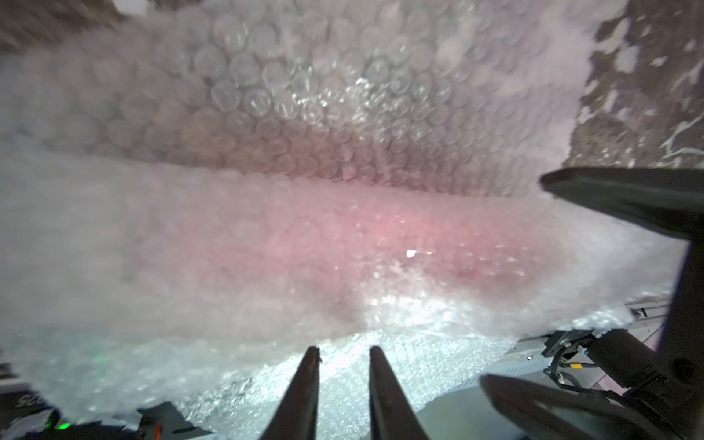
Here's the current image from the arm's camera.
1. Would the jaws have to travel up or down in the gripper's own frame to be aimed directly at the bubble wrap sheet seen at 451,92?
up
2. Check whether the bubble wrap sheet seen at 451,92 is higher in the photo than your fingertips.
yes
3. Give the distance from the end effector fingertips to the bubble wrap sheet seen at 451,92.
12.8 centimeters
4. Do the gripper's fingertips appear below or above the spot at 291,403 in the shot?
above
